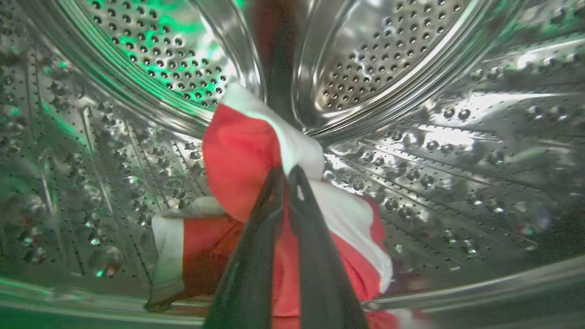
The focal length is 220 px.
How far would I have to move to get from pixel 343,24 to pixel 279,14 in a straight line?
A. 7.4 inches B. 4.9 inches C. 3.2 inches
C
How far would I have to move to get from pixel 342,34 to pixel 300,17 in a straight line?
A. 2.3 inches B. 1.1 inches C. 5.0 inches
A
How far would I have to move to get from pixel 291,16 to pixel 349,22 in a straight line?
A. 3.0 inches B. 2.1 inches C. 4.2 inches
A
From where this photo was taken, how far away is pixel 342,34?
A. 16.5 inches B. 7.6 inches C. 11.2 inches D. 24.3 inches
C
what is distance of pixel 291,16 to the camera
A. 3.3 inches B. 10.6 inches C. 5.9 inches
B
Does pixel 279,14 sit beyond the 20 inches mark from the camera?
A. Yes B. No
B
i need the depth for pixel 343,24
A. 2.6 inches B. 5.3 inches C. 23.2 inches D. 11.1 inches
D
